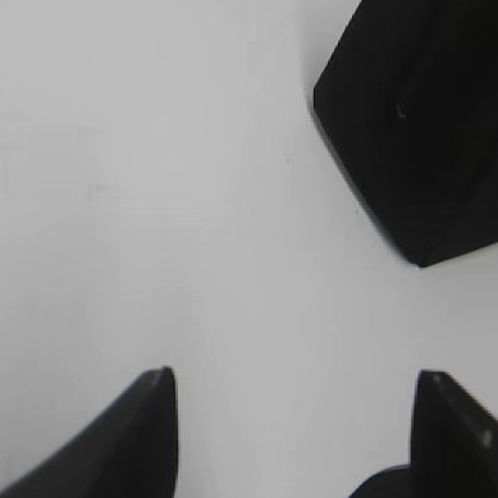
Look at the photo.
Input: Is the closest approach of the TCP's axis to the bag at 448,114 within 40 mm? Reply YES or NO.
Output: NO
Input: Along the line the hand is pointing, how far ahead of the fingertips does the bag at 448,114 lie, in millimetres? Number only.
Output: 240
